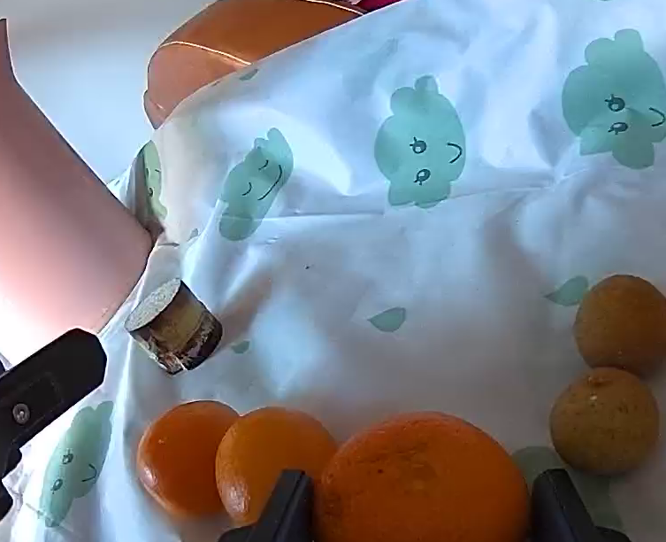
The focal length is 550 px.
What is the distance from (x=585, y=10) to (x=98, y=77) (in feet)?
7.285

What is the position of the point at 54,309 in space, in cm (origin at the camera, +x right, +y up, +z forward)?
(-17.4, -1.8, 30.6)

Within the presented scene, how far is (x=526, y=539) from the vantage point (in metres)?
0.097

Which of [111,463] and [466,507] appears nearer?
[466,507]

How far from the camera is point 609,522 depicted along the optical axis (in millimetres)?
99

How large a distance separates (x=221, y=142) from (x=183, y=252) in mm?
69

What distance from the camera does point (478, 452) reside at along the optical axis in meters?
0.101

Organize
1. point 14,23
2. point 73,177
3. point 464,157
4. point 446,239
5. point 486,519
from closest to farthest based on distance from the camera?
1. point 486,519
2. point 446,239
3. point 464,157
4. point 73,177
5. point 14,23

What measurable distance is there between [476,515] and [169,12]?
2.379 metres

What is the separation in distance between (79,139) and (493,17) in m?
2.195

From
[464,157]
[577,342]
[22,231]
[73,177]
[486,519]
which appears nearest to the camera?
[486,519]

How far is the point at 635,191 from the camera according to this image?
0.549 ft

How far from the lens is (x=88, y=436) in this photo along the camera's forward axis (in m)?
0.228

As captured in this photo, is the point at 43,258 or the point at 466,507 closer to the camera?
the point at 466,507

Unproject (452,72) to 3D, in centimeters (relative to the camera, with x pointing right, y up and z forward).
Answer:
(5.1, 9.2, 23.3)

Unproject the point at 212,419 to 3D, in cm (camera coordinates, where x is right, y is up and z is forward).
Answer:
(-3.7, -4.4, 15.8)

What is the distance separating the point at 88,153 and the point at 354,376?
224.4 centimetres

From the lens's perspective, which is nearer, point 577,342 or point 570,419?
point 570,419

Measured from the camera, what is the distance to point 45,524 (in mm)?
196

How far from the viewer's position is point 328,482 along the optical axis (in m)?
0.105

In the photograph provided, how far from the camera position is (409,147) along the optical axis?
0.811 feet

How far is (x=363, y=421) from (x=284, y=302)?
3.03 inches

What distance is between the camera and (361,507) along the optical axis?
9.7cm
